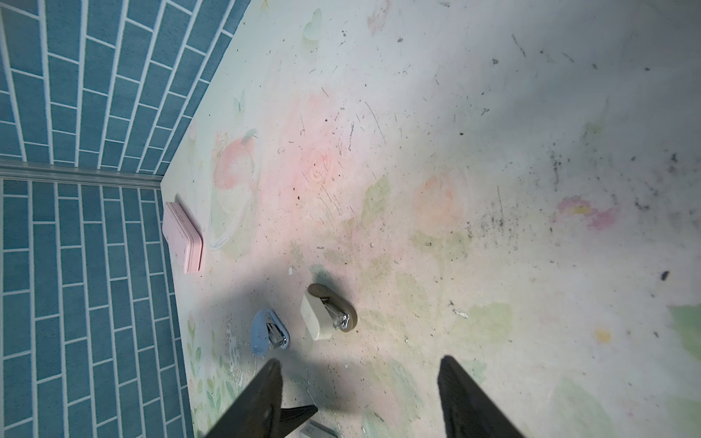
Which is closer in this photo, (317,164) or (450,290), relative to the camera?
(450,290)

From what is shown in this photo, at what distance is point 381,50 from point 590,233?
0.221 m

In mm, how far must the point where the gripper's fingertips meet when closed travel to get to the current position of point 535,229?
149

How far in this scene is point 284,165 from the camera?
34.6 centimetres

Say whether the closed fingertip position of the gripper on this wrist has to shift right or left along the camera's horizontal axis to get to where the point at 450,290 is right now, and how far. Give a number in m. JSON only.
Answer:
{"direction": "right", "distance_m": 0.078}

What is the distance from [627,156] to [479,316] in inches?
4.99

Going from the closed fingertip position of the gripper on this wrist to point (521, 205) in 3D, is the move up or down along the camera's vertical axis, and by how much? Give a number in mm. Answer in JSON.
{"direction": "up", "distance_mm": 66}

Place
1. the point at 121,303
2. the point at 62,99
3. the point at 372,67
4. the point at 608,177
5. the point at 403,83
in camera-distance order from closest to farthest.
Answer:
the point at 608,177
the point at 403,83
the point at 372,67
the point at 62,99
the point at 121,303

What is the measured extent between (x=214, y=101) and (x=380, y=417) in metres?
0.566

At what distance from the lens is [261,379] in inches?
3.19

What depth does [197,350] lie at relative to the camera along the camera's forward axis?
0.599 metres

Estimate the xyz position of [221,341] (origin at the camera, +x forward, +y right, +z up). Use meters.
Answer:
(0.505, -0.276, -0.215)

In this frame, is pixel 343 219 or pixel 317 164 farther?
pixel 317 164

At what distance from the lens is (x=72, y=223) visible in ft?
2.090

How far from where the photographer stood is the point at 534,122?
0.539ft

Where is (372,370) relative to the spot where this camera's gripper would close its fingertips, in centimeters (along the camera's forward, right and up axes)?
(16.4, 1.8, -8.7)

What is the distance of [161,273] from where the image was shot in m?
0.739

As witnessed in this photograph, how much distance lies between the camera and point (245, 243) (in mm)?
426

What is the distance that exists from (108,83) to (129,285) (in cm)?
48.1

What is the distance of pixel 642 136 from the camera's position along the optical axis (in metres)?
0.134

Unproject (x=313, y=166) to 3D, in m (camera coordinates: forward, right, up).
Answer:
(0.308, -0.054, 0.072)

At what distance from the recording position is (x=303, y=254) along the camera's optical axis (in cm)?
32.5

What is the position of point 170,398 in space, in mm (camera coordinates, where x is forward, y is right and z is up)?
(669, -506, -429)

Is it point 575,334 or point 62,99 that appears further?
point 62,99

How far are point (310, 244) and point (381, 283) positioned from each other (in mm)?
113

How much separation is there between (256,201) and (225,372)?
13.64 inches

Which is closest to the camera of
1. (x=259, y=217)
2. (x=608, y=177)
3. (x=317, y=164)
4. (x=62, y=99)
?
(x=608, y=177)
